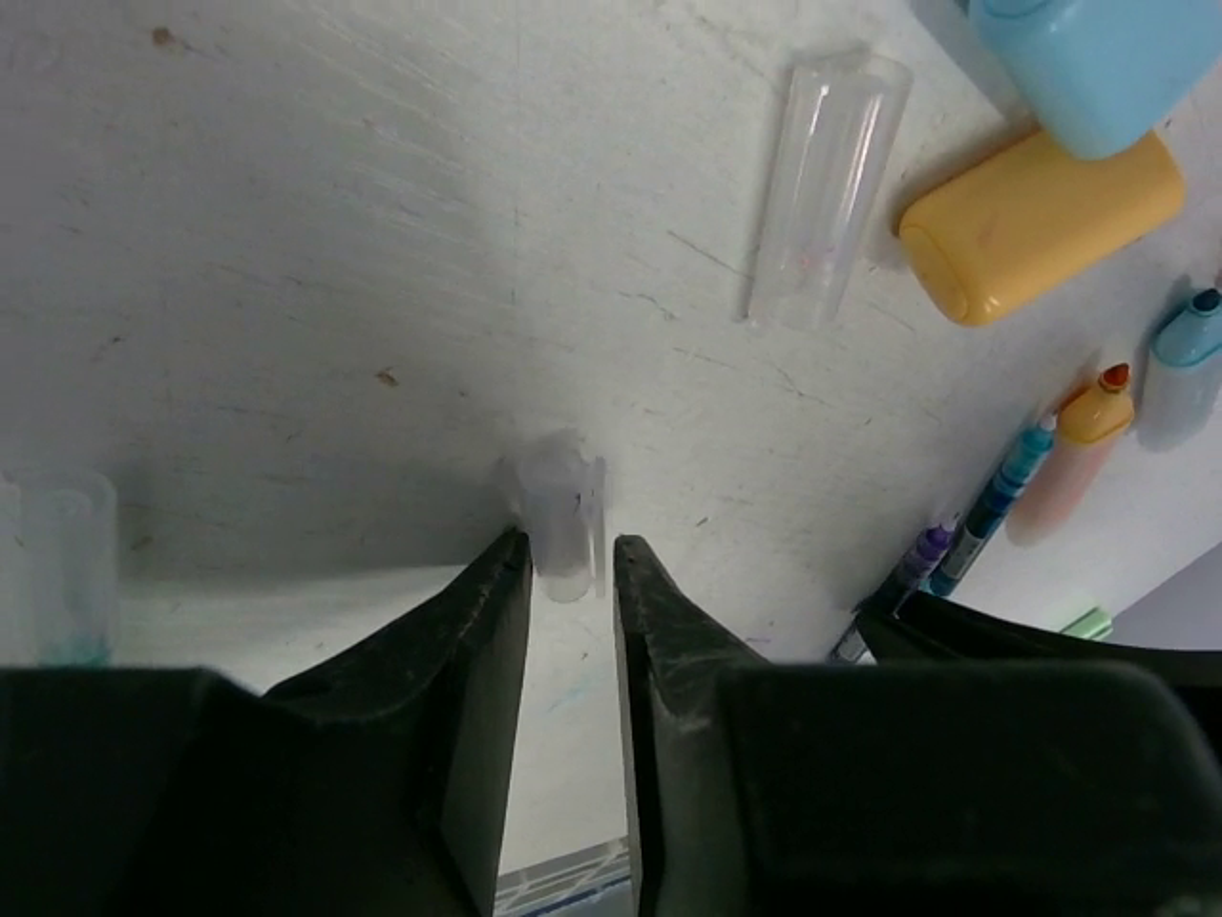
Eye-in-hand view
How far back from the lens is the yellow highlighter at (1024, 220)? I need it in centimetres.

11.7 centimetres

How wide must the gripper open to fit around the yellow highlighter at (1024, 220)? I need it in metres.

0.023 metres

